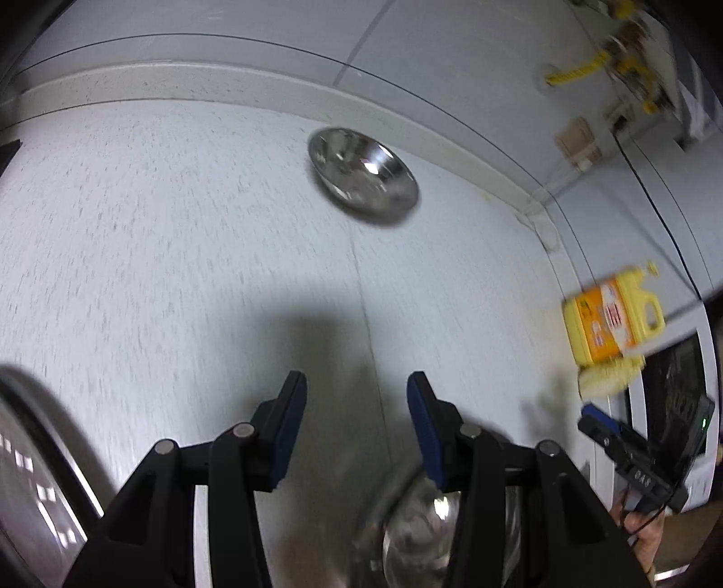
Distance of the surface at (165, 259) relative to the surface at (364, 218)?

About 18.7 cm

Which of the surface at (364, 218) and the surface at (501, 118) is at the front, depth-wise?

The surface at (364, 218)

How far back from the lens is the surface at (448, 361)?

About 25.1 cm

